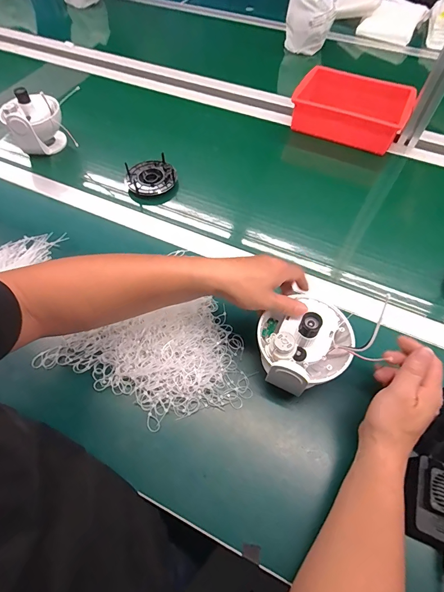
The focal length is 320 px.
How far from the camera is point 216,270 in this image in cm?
36.6

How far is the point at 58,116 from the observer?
65.1 cm

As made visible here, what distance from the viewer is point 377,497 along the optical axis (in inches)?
11.91

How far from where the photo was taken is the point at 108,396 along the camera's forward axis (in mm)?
430

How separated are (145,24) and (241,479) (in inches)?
59.83

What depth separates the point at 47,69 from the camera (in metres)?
0.893

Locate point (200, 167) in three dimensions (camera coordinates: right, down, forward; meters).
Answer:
(-0.058, -0.347, 0.861)

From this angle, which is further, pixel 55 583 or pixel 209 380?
pixel 209 380

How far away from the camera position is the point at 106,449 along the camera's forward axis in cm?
40.1

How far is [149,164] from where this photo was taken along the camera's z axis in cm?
65.7

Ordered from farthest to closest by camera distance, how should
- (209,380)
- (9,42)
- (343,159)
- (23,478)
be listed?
1. (9,42)
2. (343,159)
3. (209,380)
4. (23,478)

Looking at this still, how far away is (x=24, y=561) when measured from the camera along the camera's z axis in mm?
204

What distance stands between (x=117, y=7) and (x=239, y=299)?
136.0cm

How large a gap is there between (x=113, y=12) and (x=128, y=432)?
144.5 centimetres

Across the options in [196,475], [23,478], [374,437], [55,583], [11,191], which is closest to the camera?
[55,583]

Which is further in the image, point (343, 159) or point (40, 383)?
point (343, 159)

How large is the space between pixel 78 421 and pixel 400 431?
1.265 feet

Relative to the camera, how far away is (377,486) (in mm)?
308

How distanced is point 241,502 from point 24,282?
0.345 metres

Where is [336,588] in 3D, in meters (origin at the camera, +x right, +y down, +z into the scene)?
(0.102, 0.259, 0.283)

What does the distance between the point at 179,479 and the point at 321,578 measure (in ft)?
0.569

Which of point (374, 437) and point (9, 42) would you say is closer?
point (374, 437)

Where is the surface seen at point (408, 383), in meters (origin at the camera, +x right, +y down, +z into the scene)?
(0.197, 0.093, 0.338)
